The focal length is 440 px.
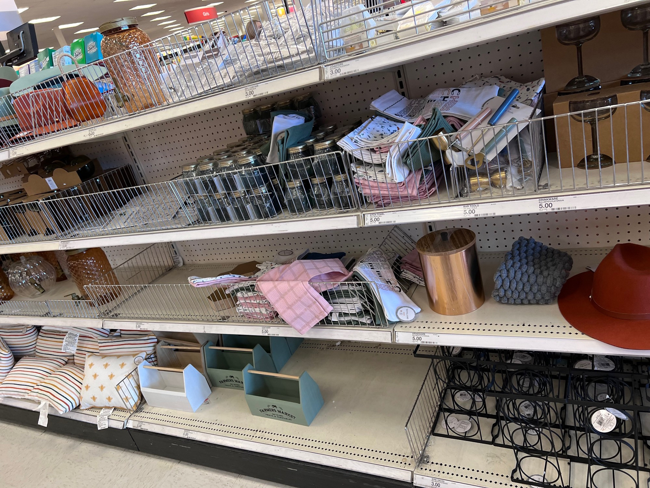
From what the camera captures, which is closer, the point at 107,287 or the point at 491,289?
the point at 491,289

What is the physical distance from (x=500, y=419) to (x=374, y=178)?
2.96 ft

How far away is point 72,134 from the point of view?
159 centimetres

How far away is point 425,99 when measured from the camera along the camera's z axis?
136 cm

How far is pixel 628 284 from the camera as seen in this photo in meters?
1.06

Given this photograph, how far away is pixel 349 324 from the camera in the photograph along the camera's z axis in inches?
59.1

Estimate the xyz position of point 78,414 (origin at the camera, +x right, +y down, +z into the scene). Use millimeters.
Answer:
(-1246, 861, 2221)

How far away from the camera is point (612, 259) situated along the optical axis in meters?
1.10

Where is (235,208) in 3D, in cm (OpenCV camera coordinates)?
(-31, -12, 151)

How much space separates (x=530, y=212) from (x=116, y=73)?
1340 millimetres

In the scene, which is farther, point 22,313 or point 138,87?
point 22,313

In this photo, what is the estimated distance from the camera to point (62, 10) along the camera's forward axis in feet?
24.1

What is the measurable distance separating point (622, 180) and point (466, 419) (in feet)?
3.02

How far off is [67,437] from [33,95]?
70.6 inches

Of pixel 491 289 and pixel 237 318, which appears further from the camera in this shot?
pixel 237 318

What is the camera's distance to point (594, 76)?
120 cm

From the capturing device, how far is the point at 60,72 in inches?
64.0

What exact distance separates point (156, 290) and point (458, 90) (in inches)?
65.2

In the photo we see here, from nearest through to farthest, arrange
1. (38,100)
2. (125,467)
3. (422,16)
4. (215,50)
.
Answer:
(422,16) < (215,50) < (38,100) < (125,467)

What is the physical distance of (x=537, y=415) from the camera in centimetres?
143

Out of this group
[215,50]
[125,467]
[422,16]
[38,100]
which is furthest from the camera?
[125,467]

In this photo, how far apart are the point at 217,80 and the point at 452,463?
1.39 metres

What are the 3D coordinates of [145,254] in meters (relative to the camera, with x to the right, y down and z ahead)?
(-1.01, 0.06, 2.46)
